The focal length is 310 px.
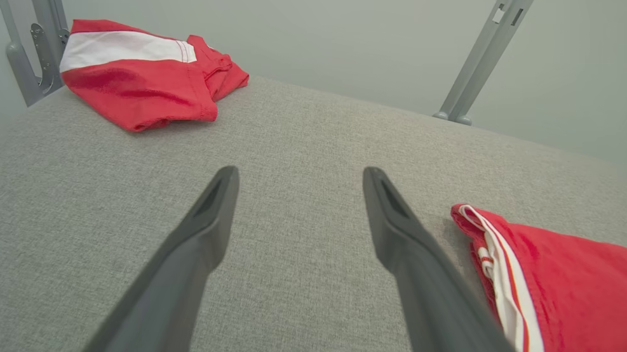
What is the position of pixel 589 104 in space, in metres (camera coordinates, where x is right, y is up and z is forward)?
(0.655, 0.169, 0.749)

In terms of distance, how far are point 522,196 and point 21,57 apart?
927mm

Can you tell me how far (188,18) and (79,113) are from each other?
474mm

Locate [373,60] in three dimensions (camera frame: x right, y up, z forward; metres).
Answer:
(0.138, 0.268, 0.712)

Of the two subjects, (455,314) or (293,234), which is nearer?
(455,314)

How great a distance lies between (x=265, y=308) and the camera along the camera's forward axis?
201 millimetres

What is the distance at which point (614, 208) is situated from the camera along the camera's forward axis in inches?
14.52

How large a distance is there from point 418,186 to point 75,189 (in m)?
0.304

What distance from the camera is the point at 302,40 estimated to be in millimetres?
690

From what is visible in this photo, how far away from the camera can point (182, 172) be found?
0.264 meters

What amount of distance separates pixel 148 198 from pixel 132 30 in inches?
8.41

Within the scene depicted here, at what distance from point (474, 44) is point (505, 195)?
1.583ft

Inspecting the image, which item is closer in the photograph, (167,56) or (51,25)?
(167,56)

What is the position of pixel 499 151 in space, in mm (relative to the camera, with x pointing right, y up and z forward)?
(243, 32, 417)

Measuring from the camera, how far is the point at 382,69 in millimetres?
725

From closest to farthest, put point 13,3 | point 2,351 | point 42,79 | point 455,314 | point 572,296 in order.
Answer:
point 455,314
point 2,351
point 572,296
point 13,3
point 42,79

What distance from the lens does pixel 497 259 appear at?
0.746 ft

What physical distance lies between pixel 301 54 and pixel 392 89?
23.4 centimetres

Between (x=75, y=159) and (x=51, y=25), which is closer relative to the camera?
(x=75, y=159)

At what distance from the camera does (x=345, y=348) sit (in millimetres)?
195

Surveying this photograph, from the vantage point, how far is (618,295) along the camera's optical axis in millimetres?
236

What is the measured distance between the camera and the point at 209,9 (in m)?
0.655

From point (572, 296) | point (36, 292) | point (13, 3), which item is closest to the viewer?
point (36, 292)
